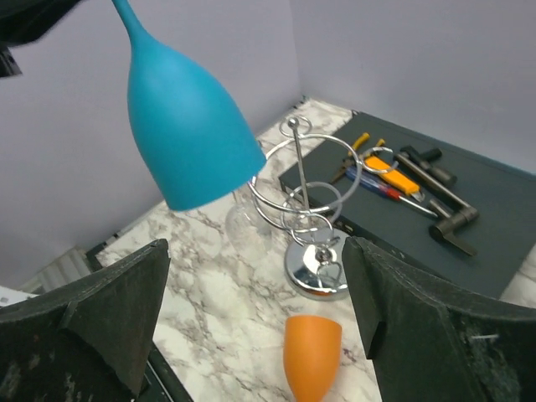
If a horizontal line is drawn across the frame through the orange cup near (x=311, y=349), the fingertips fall above it.
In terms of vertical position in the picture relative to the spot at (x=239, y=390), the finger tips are further up.
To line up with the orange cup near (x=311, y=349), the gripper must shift right.
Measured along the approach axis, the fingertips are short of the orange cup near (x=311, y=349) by 0.052 m.
